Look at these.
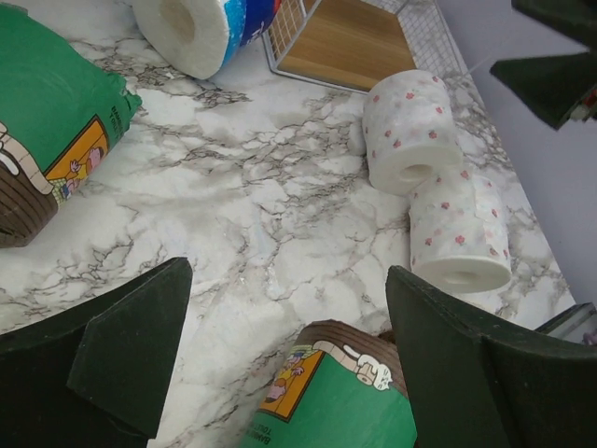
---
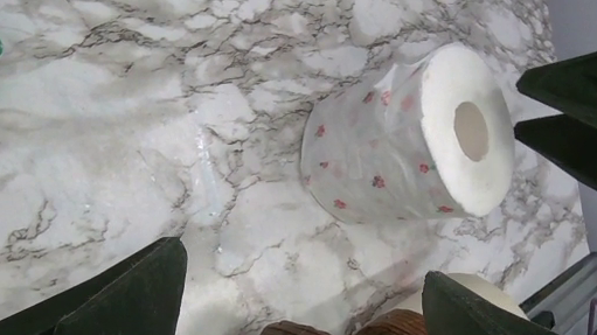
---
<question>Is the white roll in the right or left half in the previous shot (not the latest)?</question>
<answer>right</answer>
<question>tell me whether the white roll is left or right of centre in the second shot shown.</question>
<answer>right</answer>
